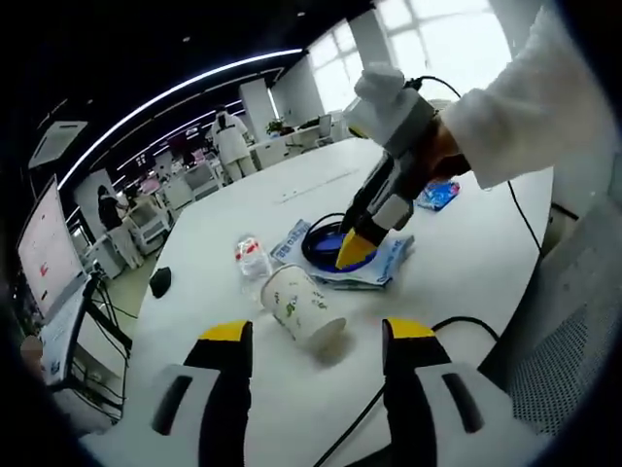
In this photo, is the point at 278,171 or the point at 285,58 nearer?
the point at 278,171

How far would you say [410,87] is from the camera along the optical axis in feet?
0.464

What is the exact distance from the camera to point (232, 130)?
230.4 cm

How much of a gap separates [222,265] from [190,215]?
58.8 cm

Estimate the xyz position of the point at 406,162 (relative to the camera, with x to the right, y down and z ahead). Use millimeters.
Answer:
(75, -58, 155)

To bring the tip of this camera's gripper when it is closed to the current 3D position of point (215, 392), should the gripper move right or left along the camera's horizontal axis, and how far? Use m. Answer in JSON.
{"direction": "left", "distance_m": 0.033}

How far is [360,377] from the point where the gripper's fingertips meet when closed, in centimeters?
10.9

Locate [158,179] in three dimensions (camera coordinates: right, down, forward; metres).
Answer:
(-2.652, -0.874, 2.593)

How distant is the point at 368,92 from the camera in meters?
0.135

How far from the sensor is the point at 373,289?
25.2 centimetres

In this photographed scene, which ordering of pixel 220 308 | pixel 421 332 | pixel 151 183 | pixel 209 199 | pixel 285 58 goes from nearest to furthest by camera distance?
pixel 421 332
pixel 220 308
pixel 209 199
pixel 151 183
pixel 285 58

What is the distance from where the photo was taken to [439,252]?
0.871ft

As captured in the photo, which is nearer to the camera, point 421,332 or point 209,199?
point 421,332

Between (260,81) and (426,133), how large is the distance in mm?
6516

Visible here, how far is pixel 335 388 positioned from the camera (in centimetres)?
15.8

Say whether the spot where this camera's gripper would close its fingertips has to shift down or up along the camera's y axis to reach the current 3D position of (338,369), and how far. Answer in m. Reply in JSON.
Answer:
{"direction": "down", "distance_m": 0.090}

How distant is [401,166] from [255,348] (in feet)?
0.844

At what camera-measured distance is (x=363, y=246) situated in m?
0.193

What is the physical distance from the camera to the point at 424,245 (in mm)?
287

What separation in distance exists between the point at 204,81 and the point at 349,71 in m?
3.249

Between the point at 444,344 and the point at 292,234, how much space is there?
0.982ft

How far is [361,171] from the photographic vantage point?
628 mm

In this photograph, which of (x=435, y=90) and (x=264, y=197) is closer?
(x=264, y=197)

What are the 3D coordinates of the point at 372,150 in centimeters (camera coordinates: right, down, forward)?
(24.4, -36.0, 83.7)

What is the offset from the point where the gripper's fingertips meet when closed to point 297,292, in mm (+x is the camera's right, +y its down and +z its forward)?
(-17, 10, 74)

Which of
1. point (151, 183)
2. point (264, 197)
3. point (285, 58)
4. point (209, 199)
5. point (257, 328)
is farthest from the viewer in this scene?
point (285, 58)

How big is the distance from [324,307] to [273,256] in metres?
0.179
